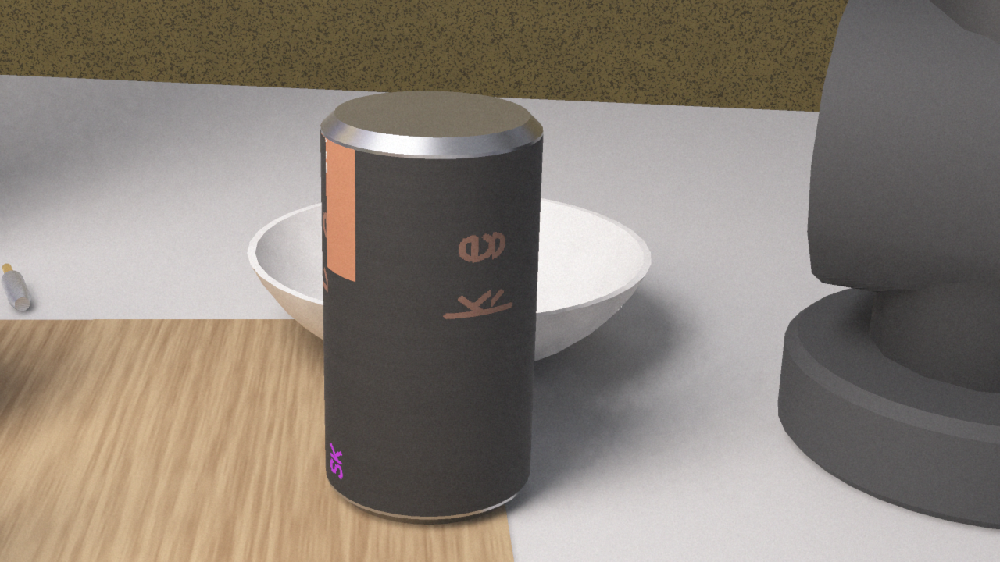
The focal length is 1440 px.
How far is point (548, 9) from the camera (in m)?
3.050
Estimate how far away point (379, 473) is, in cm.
43.4
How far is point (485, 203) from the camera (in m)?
0.406
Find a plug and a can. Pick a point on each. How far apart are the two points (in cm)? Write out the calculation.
Plug: at (16, 288), depth ~ 59.7 cm
Can: at (430, 301), depth ~ 41.2 cm
Offset in the image plane ~ 18.1 cm
Depth offset = 59.7 - 41.2 = 18.5 cm
Total distance = sqrt(offset in the image plane**2 + depth offset**2) = sqrt(18.1**2 + 18.5**2) = 25.9 cm
